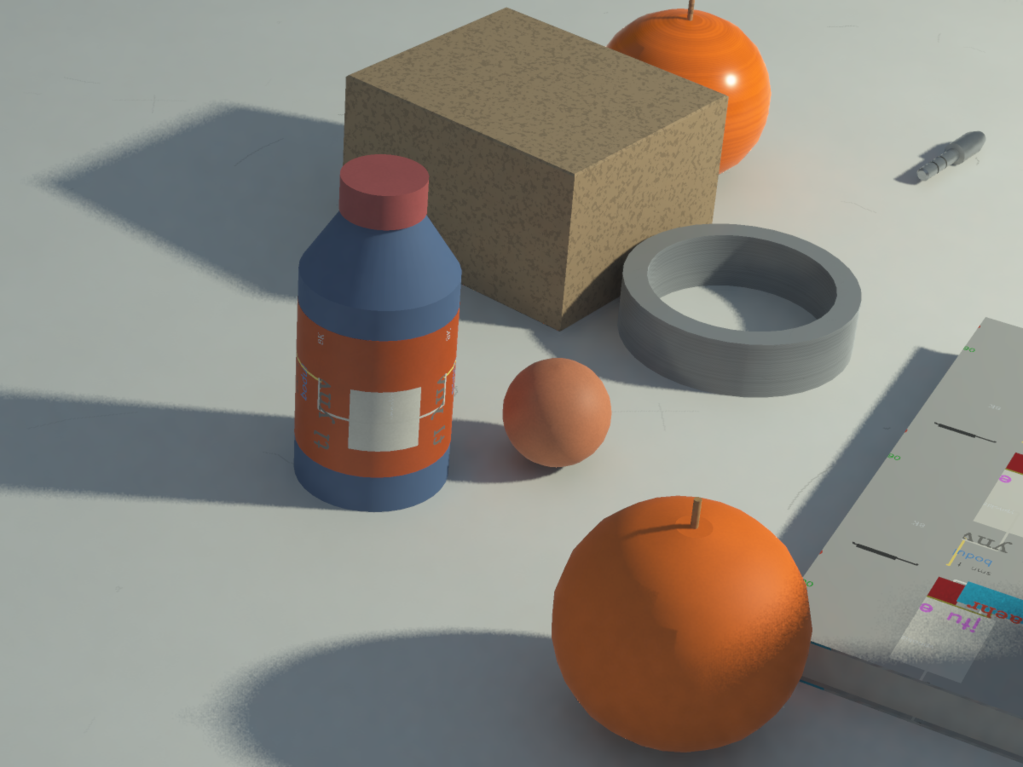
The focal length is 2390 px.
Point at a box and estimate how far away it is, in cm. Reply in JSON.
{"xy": [541, 155], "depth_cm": 92.9}
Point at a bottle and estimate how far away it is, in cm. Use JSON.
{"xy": [376, 344], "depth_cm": 80.6}
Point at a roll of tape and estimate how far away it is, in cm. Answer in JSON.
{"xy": [736, 351], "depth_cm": 91.4}
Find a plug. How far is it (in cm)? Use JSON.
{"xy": [954, 154], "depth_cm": 109.7}
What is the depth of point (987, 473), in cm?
86.0
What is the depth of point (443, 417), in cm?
84.0
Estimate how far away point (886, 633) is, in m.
0.777
